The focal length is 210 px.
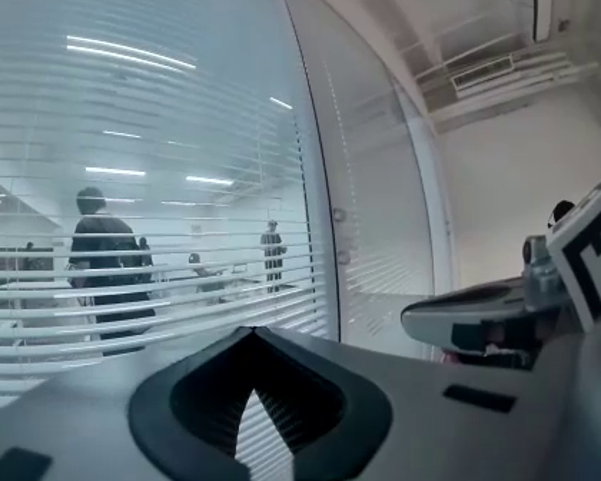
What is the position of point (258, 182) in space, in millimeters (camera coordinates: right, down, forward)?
(-68, -96, 343)

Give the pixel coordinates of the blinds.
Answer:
[9,295]

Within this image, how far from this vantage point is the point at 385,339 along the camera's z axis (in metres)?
0.67

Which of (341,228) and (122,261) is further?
(341,228)

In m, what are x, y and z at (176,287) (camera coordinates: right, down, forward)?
(-0.148, 0.059, 0.231)

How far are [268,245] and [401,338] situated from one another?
2.351 ft

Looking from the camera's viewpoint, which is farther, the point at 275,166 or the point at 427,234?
the point at 427,234

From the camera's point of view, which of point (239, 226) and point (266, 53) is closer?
point (239, 226)

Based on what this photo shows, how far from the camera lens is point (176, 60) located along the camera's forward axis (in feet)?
0.79

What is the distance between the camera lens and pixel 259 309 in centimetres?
32.2

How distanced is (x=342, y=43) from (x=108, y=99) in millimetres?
1047

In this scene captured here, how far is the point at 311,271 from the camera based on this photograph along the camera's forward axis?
1.375 feet

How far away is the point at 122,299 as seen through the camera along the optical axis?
0.591 ft

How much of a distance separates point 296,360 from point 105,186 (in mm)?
257

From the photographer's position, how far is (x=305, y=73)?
50.0 centimetres

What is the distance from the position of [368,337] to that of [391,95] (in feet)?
4.34

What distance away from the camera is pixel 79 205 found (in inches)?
5.99

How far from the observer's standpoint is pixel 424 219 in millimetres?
1183
